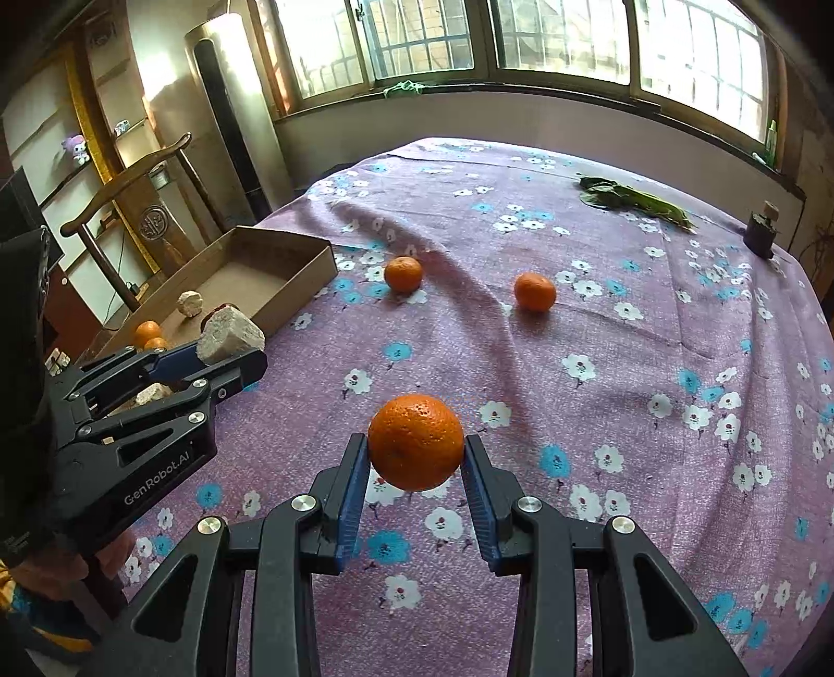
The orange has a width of 3.5 cm.
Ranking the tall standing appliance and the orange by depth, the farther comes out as the tall standing appliance.
